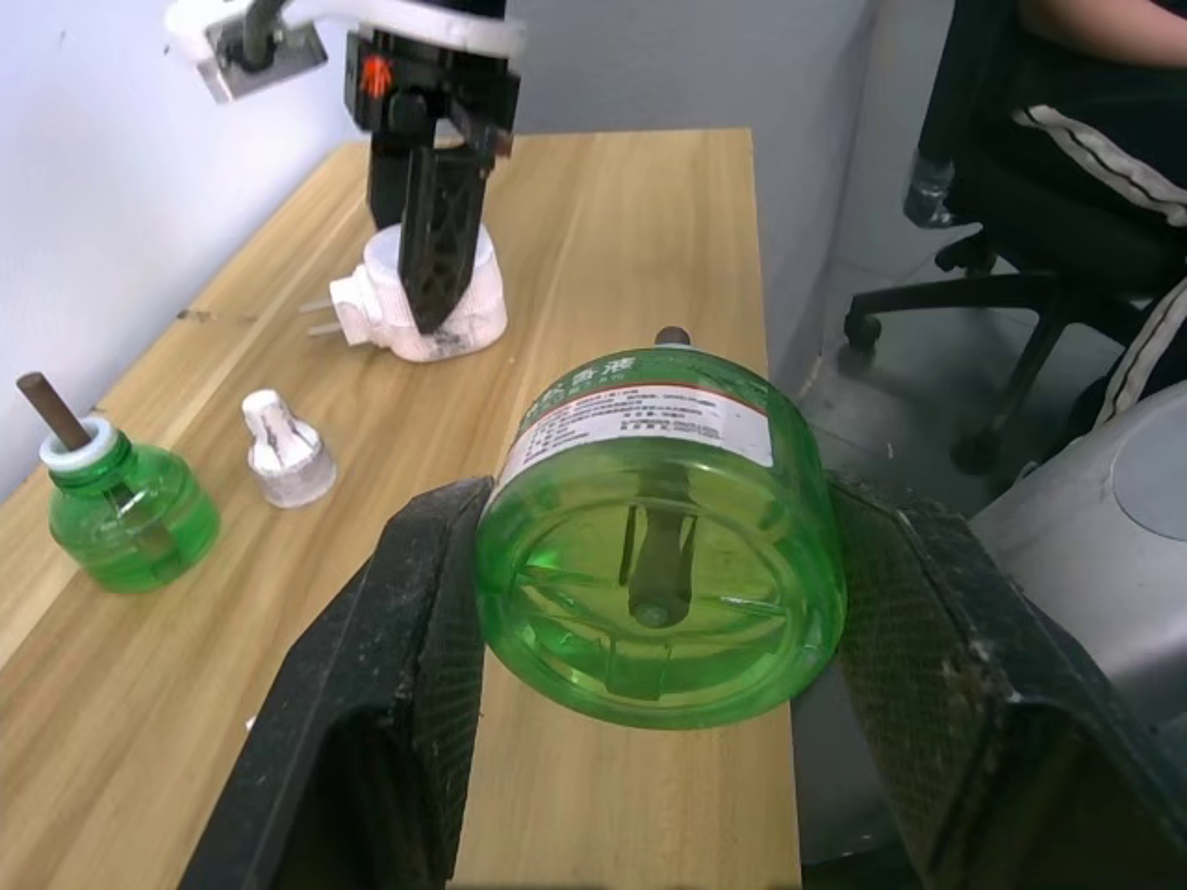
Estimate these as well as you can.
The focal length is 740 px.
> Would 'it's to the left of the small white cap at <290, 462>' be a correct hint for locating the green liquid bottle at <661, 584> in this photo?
no
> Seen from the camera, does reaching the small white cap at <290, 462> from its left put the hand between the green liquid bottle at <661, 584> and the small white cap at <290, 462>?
no
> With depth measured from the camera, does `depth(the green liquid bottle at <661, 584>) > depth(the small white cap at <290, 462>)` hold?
no
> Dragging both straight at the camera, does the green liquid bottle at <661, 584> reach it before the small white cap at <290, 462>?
yes
